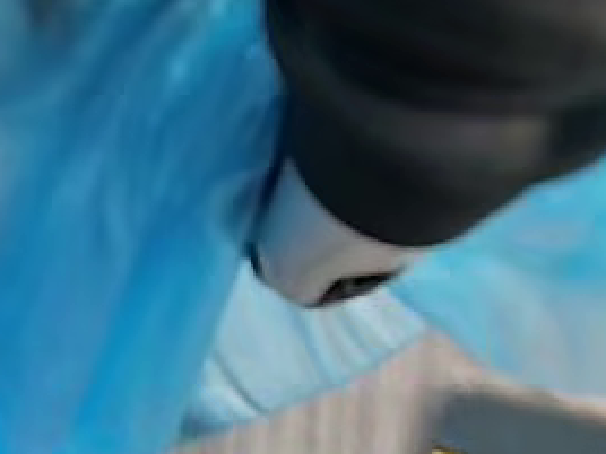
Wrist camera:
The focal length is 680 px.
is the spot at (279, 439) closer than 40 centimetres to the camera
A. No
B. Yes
A
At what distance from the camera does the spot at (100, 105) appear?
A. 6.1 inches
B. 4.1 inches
B
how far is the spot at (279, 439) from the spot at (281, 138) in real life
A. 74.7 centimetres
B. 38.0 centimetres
A
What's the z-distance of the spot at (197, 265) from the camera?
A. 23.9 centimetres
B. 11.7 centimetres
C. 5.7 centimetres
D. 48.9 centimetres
B
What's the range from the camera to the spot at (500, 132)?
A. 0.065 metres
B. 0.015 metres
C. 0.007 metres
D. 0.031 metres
A
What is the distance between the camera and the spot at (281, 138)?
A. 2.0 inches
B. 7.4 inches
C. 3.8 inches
C
